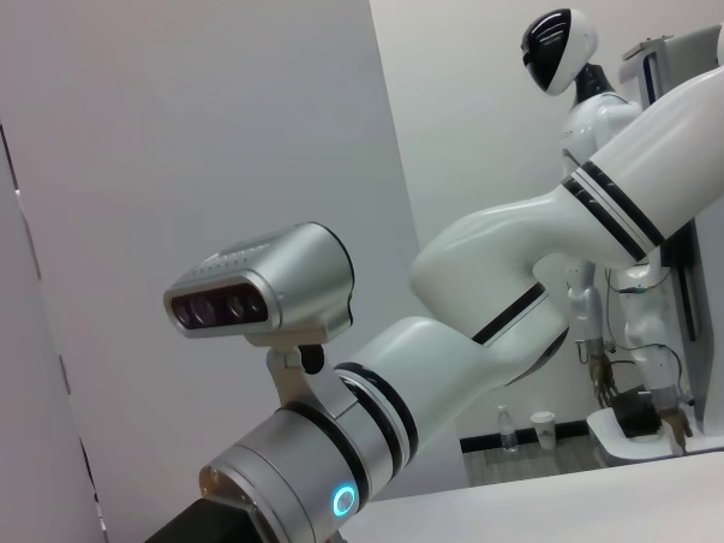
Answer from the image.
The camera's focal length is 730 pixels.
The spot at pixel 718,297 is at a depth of 1.90 m.
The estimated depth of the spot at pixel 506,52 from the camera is 2.54 m.
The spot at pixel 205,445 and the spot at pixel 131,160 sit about 0.32 m from each other.
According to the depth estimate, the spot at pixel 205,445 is 0.80 m from the camera.
